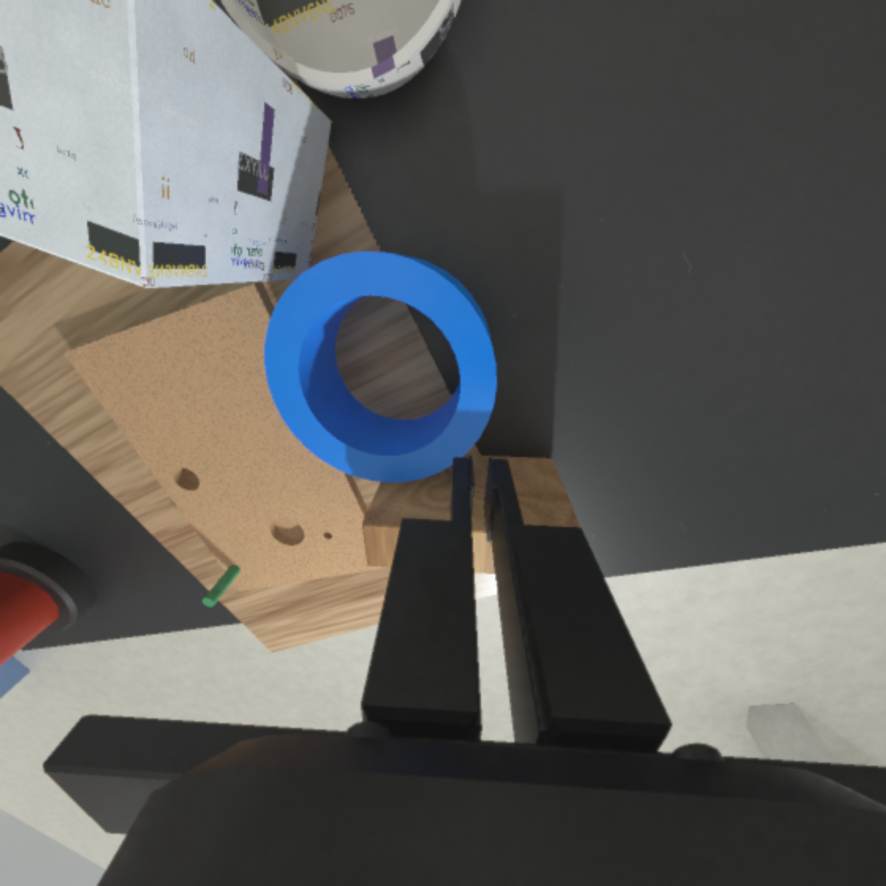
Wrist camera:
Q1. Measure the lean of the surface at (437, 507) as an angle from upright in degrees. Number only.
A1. 0

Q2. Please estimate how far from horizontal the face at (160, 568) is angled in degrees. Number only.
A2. 0

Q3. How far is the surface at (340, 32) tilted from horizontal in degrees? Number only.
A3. 0

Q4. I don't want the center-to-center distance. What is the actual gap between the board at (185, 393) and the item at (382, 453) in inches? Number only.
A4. 0.2

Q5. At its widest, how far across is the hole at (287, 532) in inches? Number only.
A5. 1.0

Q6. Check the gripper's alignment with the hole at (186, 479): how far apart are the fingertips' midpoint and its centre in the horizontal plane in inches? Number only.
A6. 8.4

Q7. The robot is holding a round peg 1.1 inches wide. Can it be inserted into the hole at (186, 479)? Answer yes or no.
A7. No

